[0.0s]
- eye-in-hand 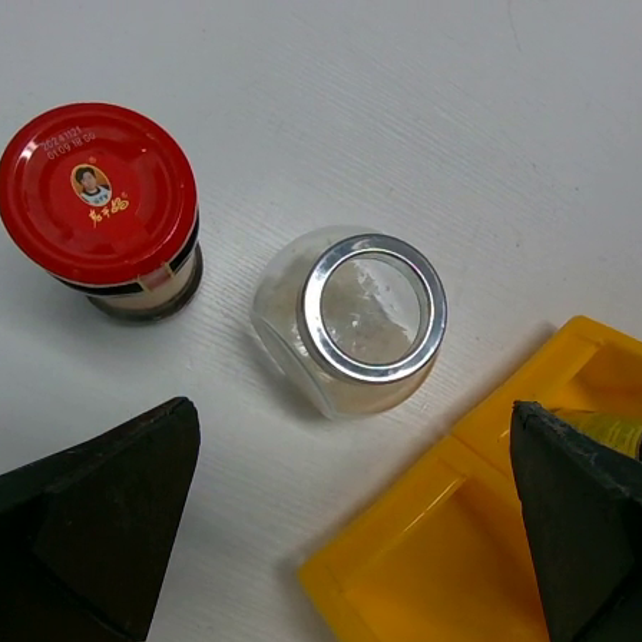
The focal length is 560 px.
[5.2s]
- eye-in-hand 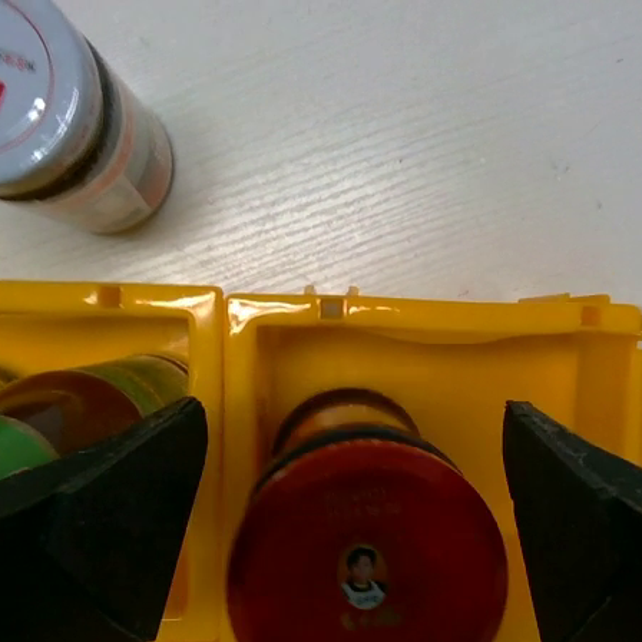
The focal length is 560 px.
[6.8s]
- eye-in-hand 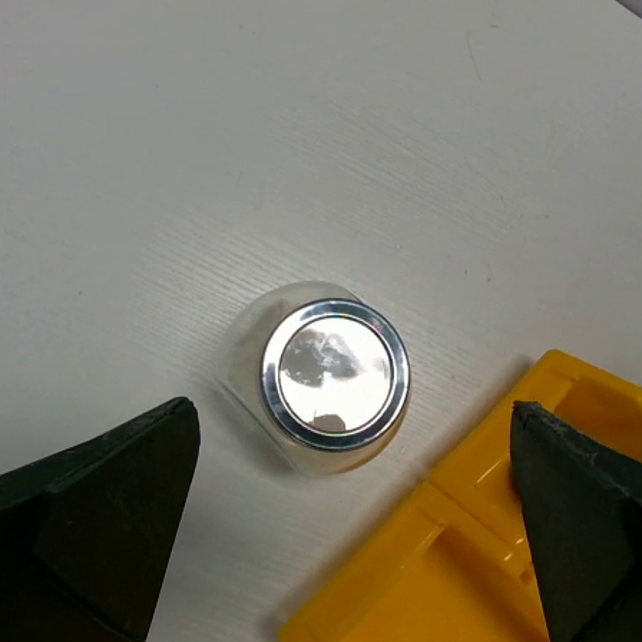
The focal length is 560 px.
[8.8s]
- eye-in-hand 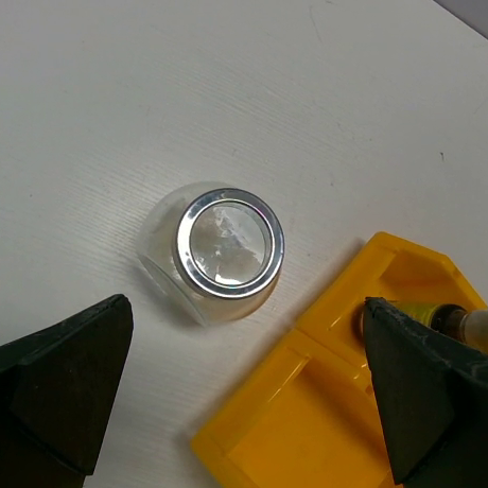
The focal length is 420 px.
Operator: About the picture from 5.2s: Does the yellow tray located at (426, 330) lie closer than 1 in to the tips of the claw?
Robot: no
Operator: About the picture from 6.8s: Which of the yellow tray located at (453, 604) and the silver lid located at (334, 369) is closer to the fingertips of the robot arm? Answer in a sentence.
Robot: I'd say the silver lid.
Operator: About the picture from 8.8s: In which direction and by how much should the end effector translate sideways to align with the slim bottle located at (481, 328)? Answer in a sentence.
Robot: That's 5.6 in to the right.
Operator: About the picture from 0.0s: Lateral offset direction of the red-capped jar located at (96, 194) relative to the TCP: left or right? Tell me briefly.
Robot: From what I can see, left.
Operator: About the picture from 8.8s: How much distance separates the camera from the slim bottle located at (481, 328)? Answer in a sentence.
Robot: I'd estimate 10.1 in.
